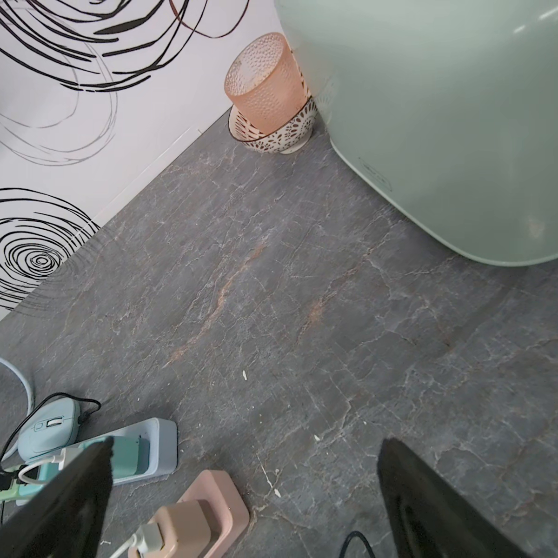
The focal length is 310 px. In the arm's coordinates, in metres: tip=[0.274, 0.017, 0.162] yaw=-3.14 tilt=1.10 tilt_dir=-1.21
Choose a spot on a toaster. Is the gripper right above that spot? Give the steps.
Toaster: at (487, 122)
Going straight down, the gripper lands at: (381, 465)
Error right in the image ≈ 0.094 m
Error up in the image ≈ 0.111 m
Image right, in the arm's axes = (cos(yaw), sin(yaw)) = (cos(-3.14), sin(-3.14)) = (-1.000, -0.002)
Image up, in the arm's axes = (-sin(yaw), cos(yaw)) = (0.002, -1.000)
Move = error right × image right + error up × image up = 0.094 × (-1.000, -0.002) + 0.111 × (0.002, -1.000) = (-0.094, -0.111) m
Goal = tip + move = (0.274, 0.017) + (-0.094, -0.111) = (0.180, -0.094) m
Distance to move = √((-0.094)² + (-0.111)²) = 0.145 m
Lined up (within 0.02 m)? 0.145 ≥ 0.02, so no
